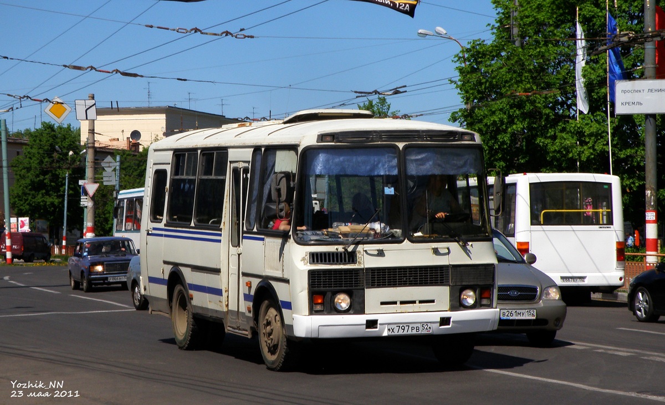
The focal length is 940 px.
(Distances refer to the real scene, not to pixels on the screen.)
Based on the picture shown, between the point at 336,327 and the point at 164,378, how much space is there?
2.07 m

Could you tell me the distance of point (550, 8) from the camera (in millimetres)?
40562

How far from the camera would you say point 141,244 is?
46.9ft

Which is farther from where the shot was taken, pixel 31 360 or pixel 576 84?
pixel 576 84

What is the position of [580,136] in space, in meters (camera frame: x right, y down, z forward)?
(10.04, -2.66, 37.97)

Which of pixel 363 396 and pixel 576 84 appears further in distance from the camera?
pixel 576 84

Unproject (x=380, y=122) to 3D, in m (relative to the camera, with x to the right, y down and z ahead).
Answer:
(0.54, -0.89, 10.52)

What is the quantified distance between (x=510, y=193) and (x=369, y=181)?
42.2ft

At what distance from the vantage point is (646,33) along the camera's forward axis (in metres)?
22.4

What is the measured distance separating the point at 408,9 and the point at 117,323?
782cm

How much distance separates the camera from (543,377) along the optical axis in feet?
32.4

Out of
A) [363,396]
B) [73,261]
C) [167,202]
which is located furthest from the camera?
[73,261]

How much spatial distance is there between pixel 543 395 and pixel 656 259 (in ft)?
54.3

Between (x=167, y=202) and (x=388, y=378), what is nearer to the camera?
(x=388, y=378)

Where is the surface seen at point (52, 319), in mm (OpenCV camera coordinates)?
(-5409, 2267, 18141)

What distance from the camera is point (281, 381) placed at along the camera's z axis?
31.8 feet

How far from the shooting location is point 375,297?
9664mm

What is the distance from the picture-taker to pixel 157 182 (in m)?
13.8

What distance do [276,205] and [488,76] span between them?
103ft

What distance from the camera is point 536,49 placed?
38719mm

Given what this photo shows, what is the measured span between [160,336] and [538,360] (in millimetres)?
6282

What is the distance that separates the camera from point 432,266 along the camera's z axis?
988 centimetres

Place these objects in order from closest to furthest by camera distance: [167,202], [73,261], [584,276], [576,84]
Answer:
[167,202]
[584,276]
[73,261]
[576,84]
